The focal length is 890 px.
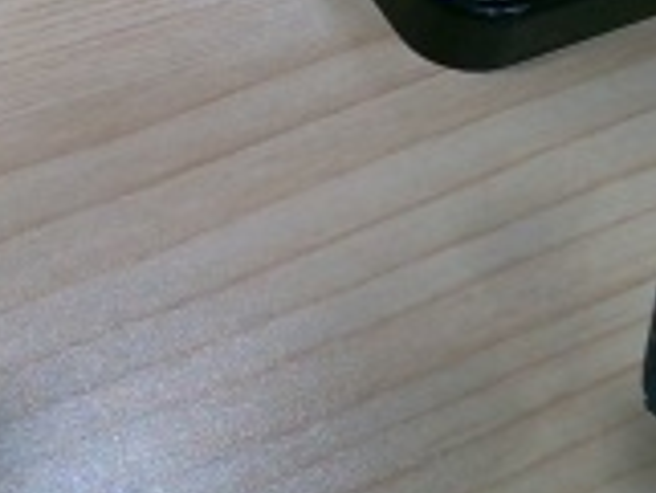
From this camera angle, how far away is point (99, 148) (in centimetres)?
13.5

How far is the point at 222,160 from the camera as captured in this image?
0.449ft

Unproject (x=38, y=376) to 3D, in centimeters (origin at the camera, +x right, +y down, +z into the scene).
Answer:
(-3.9, 1.8, 11.5)

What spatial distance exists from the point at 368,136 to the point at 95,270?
4.8cm

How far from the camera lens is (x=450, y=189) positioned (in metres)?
0.140

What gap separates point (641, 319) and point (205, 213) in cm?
6.3

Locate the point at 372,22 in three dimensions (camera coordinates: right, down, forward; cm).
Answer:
(0.7, -3.9, 15.5)

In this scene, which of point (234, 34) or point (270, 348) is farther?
point (234, 34)

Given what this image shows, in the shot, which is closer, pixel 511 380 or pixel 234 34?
pixel 511 380

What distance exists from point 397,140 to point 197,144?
3.1 centimetres

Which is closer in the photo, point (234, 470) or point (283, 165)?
point (234, 470)

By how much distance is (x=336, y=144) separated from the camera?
14.1 centimetres

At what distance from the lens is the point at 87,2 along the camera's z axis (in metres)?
0.149

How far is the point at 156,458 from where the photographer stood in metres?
0.113

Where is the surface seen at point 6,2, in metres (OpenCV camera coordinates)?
(-0.057, -0.043, 0.147)

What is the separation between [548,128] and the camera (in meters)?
0.149

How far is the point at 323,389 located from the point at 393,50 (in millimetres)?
62

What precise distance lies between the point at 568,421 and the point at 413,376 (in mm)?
20

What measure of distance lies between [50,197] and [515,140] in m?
0.073

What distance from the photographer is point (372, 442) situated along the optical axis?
119 millimetres

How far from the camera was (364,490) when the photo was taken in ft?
0.379
